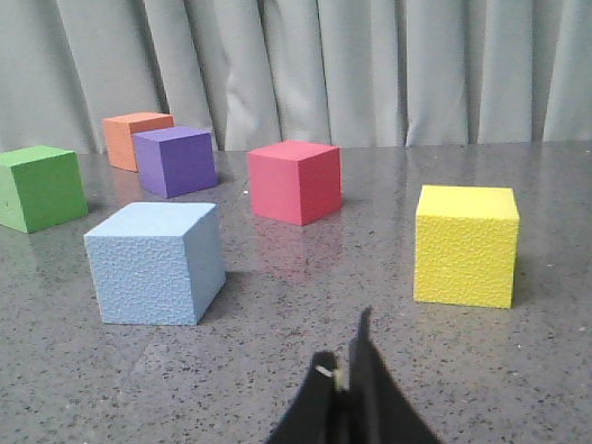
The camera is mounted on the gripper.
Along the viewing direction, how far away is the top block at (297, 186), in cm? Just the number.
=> 47.6
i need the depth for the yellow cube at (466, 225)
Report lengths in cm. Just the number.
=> 32.7
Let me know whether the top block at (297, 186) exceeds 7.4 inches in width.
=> no
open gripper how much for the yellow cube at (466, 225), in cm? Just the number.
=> 5.8
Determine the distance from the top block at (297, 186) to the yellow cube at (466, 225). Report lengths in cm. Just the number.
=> 19.0
